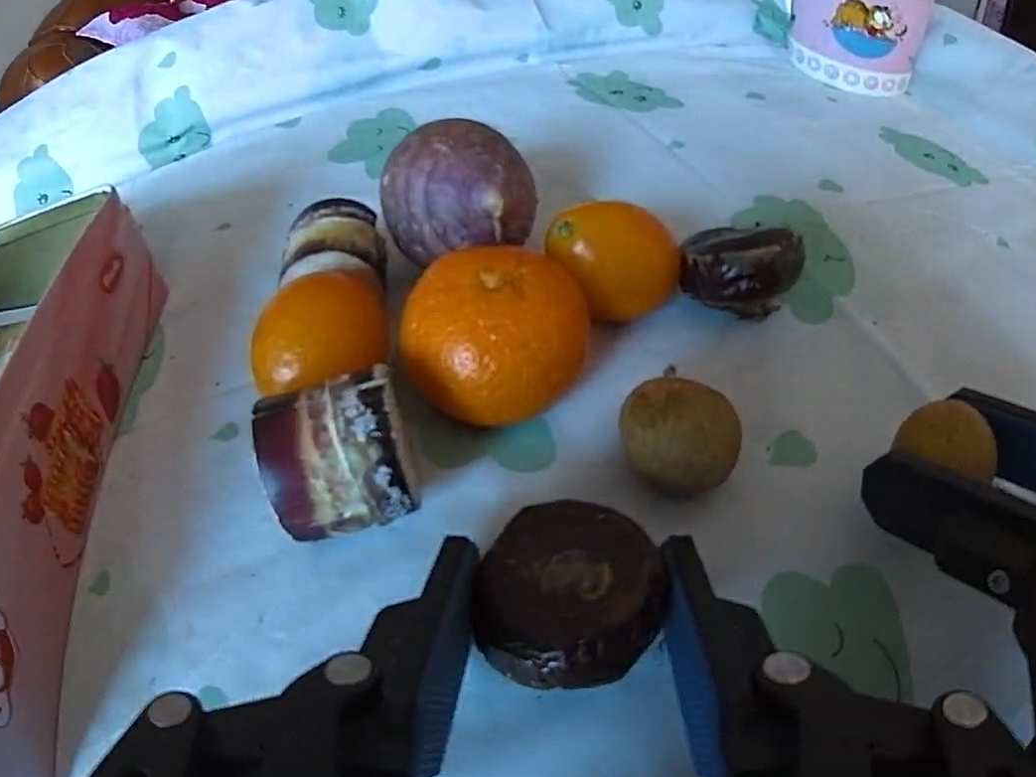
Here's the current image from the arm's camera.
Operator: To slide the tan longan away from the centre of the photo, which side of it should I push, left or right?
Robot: Left
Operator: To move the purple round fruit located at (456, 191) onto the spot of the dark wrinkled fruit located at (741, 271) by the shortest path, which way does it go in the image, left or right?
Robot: Right
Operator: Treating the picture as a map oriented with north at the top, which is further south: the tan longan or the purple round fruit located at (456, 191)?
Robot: The tan longan
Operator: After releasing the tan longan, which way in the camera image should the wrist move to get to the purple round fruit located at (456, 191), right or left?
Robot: Left
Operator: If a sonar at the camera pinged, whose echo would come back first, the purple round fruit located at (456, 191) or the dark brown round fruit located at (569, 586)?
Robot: The dark brown round fruit
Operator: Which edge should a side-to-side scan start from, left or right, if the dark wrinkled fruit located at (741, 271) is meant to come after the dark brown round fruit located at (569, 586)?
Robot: Left
